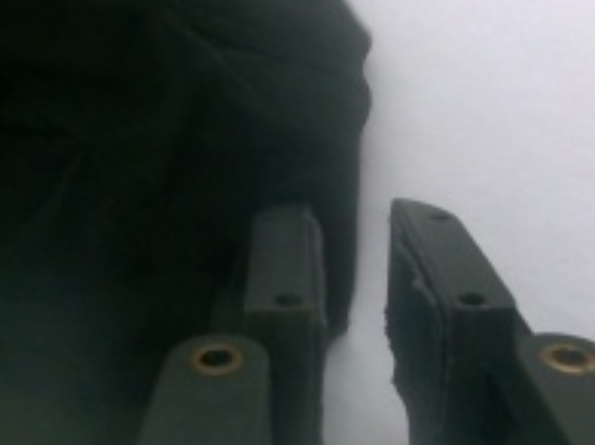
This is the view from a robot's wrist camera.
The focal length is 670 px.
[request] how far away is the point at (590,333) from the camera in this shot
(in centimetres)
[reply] 15.4 centimetres
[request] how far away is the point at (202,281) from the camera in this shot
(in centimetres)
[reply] 14.2 centimetres
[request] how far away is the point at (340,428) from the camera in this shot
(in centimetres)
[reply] 13.7 centimetres
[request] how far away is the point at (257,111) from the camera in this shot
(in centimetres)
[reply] 17.1 centimetres
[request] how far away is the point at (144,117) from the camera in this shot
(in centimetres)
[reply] 16.8 centimetres
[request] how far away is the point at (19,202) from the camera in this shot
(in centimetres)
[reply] 15.7 centimetres
